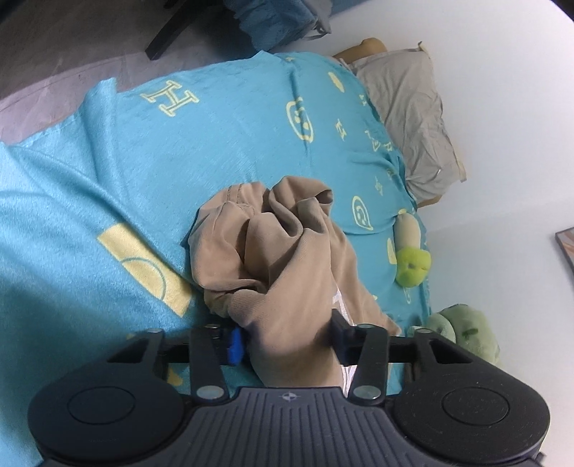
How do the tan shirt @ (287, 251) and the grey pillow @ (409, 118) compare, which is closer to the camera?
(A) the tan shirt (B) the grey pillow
A
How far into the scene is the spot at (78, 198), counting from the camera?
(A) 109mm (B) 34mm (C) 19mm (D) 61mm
A
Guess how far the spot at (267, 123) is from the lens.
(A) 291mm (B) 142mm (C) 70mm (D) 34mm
A
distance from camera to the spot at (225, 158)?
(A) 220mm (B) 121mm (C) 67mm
A
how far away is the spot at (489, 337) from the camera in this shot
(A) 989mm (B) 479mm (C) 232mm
B
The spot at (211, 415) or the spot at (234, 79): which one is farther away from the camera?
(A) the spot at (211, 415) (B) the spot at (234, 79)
B
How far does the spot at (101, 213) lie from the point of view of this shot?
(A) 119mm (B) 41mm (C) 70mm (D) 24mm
A
